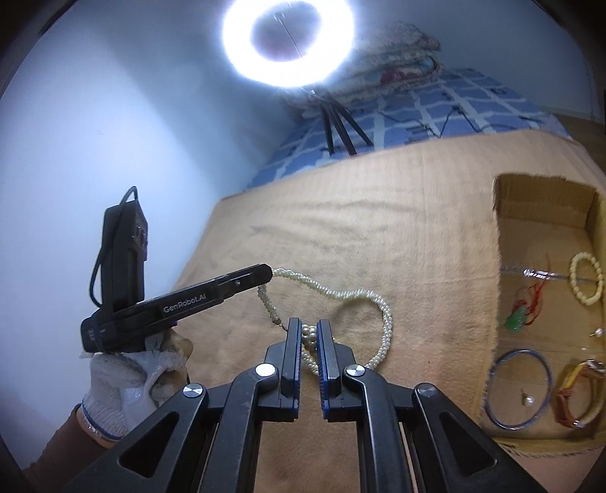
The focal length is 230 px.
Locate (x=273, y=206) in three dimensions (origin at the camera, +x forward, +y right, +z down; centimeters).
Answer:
(50.3, -6.9, -12.9)

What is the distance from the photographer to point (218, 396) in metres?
0.07

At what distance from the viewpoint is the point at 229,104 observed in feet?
2.23

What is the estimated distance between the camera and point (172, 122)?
19.94 inches

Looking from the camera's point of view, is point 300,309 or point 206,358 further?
point 206,358

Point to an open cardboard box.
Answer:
(545, 201)

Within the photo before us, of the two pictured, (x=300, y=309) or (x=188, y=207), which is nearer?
(x=300, y=309)

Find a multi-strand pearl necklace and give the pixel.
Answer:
[387,323]

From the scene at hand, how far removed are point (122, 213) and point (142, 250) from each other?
0.05 m

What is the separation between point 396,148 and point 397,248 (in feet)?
0.88

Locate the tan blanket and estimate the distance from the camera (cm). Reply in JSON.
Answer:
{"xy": [379, 212], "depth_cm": 32.9}

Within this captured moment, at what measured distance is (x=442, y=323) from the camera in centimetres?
19.2

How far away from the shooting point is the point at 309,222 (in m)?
0.40

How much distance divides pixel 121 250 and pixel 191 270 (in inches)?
16.26

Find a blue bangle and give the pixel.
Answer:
[519,389]

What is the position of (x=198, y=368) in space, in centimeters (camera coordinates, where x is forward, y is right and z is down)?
(31.5, -16.8, 16.5)

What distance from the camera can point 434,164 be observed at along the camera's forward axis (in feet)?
1.08

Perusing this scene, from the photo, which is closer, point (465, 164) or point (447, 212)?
point (447, 212)

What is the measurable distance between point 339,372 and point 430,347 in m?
0.15

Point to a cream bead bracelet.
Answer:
[586, 283]

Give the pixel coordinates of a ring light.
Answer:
[288, 42]

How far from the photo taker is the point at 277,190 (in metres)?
0.55

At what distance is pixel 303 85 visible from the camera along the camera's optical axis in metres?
0.41
